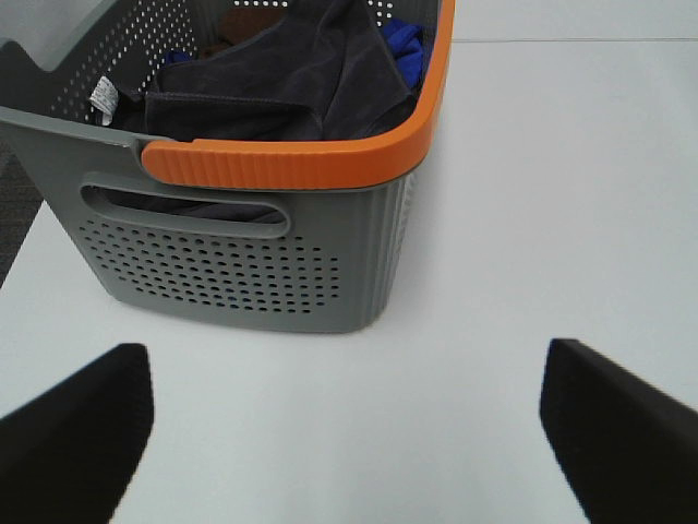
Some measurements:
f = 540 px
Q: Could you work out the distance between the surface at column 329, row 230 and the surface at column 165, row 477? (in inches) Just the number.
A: 7.5
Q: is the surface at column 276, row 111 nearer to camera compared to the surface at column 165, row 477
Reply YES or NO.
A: NO
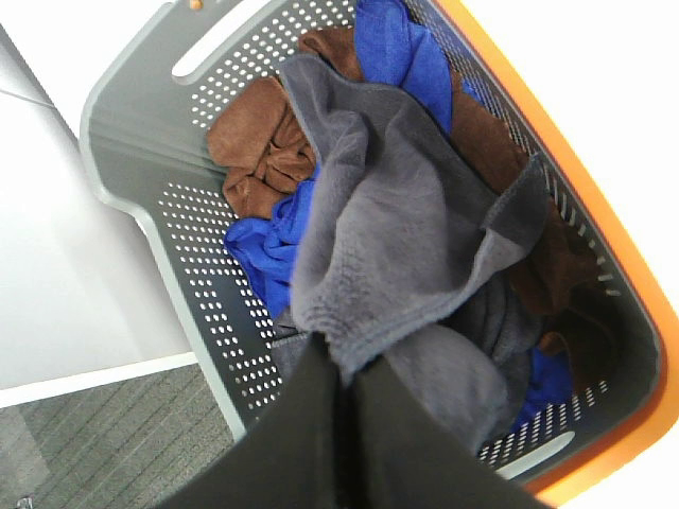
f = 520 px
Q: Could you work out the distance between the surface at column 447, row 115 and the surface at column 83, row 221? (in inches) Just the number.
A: 16.0
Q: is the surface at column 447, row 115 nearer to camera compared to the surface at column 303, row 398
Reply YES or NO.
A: NO
